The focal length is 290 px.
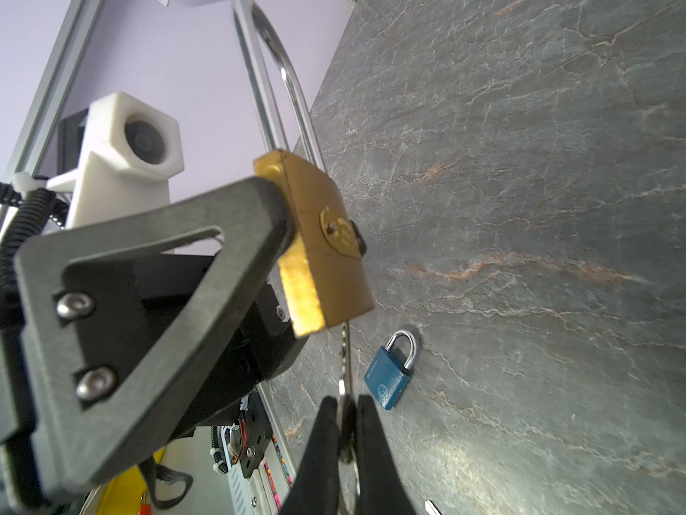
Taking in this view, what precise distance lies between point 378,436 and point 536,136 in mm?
251

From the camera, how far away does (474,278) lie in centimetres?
23.5

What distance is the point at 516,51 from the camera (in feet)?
0.863

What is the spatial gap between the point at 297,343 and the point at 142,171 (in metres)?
0.104

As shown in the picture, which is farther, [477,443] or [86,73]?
[86,73]

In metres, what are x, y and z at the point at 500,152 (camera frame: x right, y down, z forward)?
(0.137, -0.086, 0.248)

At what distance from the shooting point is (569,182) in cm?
20.1

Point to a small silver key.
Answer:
(346,357)

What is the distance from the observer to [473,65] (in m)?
0.298

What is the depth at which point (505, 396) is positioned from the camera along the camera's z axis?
19.6 centimetres

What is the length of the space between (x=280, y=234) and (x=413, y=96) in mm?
363

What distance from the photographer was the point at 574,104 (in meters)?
0.212

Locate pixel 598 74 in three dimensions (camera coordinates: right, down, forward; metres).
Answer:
(0.186, -0.125, 0.205)

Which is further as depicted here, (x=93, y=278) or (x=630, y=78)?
(x=630, y=78)

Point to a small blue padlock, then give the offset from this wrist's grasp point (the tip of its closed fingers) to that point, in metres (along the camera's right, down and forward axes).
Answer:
[392, 375], offset (0.044, 0.048, 0.157)

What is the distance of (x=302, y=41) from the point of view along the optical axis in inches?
24.10

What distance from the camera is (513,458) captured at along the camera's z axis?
18.4 centimetres

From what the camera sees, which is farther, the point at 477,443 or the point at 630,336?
the point at 477,443

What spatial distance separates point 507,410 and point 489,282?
82 millimetres
